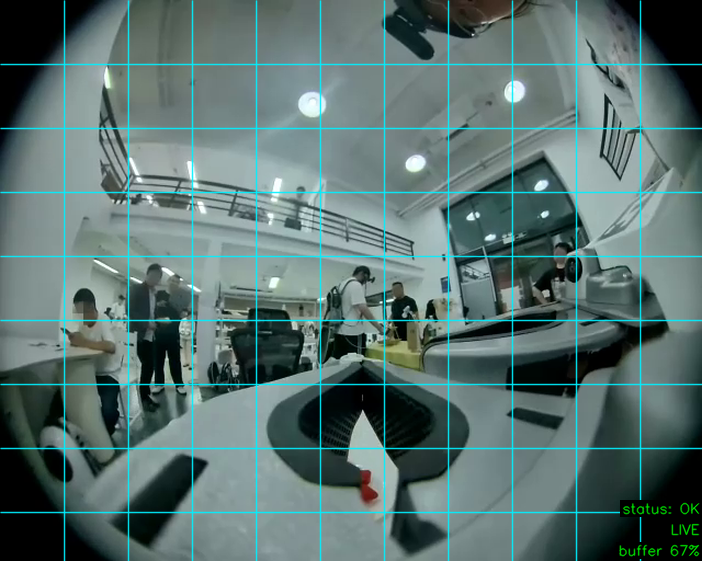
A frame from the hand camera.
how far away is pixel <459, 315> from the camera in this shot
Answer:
The depth is 3.91 m.
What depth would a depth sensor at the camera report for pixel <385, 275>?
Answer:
Looks like 4.93 m.
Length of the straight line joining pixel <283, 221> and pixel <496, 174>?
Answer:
Somewhere around 5.66 m.
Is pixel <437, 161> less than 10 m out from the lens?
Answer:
Yep.
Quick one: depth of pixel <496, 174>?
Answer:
Pixel <496, 174> sits about 3.28 m away.
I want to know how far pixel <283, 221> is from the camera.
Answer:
3.27 m or so.
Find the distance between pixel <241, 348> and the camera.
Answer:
That's 0.96 m.
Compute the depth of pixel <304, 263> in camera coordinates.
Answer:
Depth: 3.63 m.
